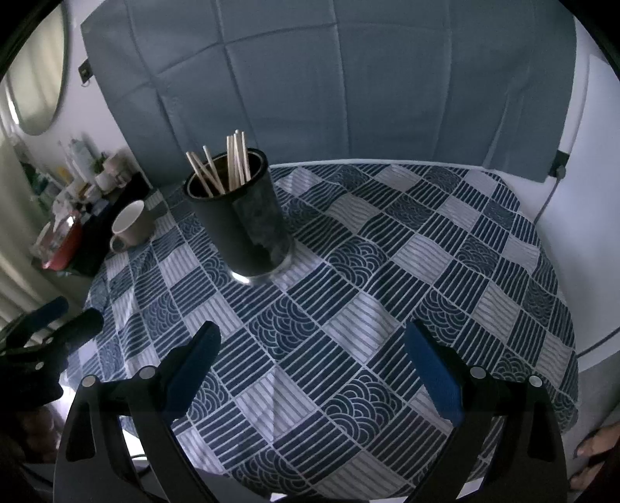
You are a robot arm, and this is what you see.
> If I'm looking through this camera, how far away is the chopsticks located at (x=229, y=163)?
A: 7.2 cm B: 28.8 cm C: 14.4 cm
B
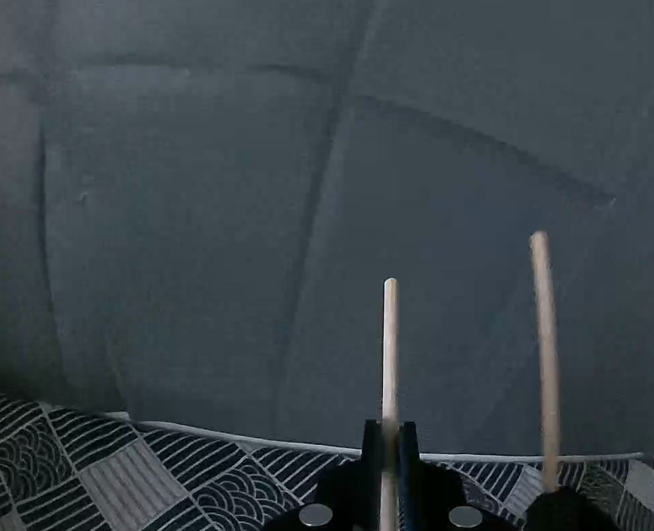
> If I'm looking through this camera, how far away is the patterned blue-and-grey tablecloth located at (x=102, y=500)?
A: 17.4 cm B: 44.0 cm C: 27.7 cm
C
